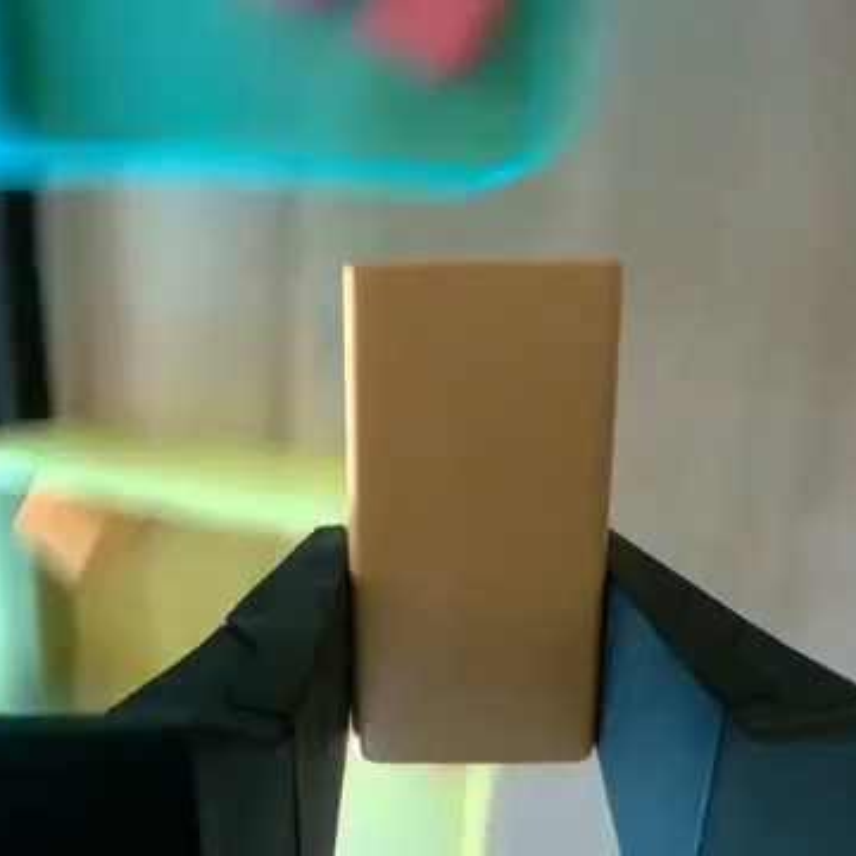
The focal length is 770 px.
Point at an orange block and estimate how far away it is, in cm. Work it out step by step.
Pixel: (481, 498)
Endpoints: (482, 262), (482, 762)
Apparent span = 762 - 262 = 500 px
Actual span: about 5.7 cm
Depth = focal length * actual span / apparent span = 770 * 5.7 / 500 = 8.8 cm
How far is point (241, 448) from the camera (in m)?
0.26
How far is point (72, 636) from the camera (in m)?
0.31
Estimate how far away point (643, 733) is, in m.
0.08
